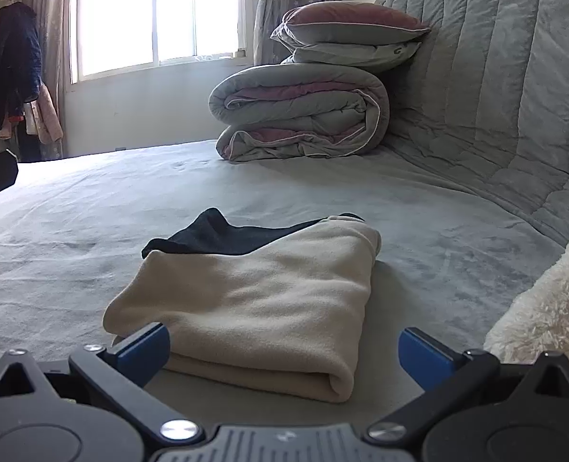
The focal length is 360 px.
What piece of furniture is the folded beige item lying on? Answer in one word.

Bed

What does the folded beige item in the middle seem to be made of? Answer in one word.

Fabric

Which is farther away in this picture, the grey bed at (447, 207) or pixel (132, 35)?

Pixel (132, 35)

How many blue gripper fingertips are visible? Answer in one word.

Two

Given pixel (319, 380) and the folded beige garment at (252, 302), return the one closer to the camera.

Pixel (319, 380)

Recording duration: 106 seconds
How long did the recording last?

The recording lasted 106 seconds.

